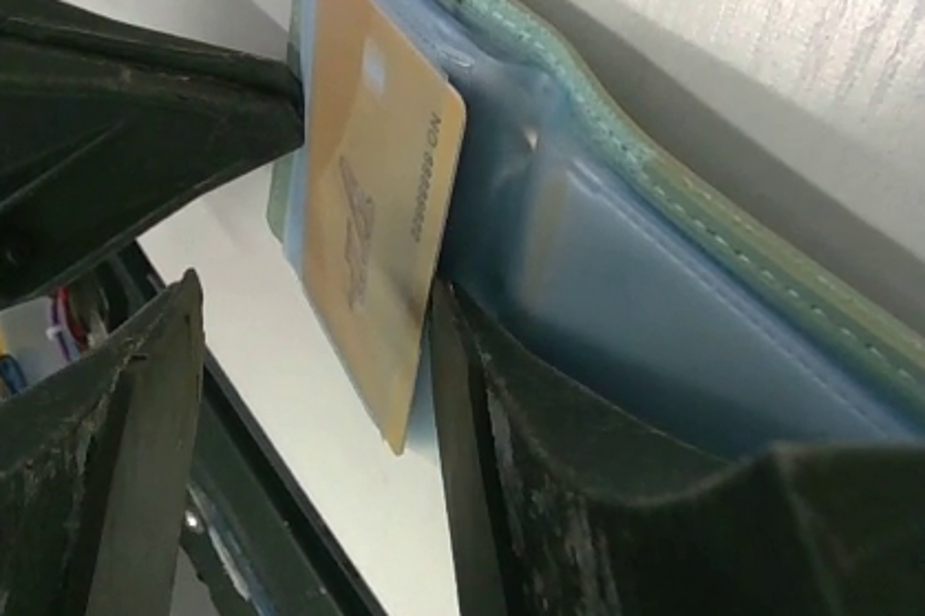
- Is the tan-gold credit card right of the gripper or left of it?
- Right.
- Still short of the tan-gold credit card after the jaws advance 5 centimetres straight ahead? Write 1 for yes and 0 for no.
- 0
